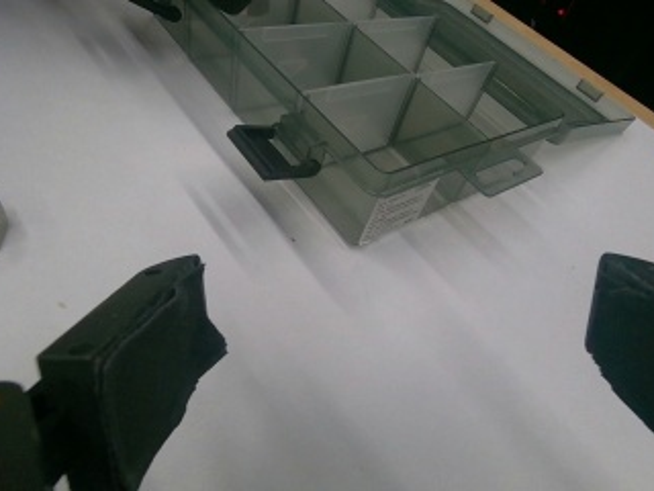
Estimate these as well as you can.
Is the spot at pixel (x=150, y=281) in excess of 7 inches from the lens? True or false?
Answer:
False
The spot at pixel (x=350, y=33) farther than the spot at pixel (x=274, y=447) by? A rough figure will do.
Answer:
4 inches
camera to the spot at pixel (x=487, y=391) distance pls
A rough figure will do.
Answer:
6 inches
Camera-to-spot at pixel (x=362, y=166) range? A rough figure will do.
Answer:
6 inches
Distance of the spot at pixel (x=311, y=352) from the lens? A rough figure will do.
Answer:
6 inches
From this vantage point, how far off is the spot at pixel (x=364, y=307)? A rough figure will do.
Answer:
6 inches
Between the spot at pixel (x=350, y=33) and the spot at pixel (x=274, y=447), what's the distance? A rough figure will do.
Answer:
8 inches
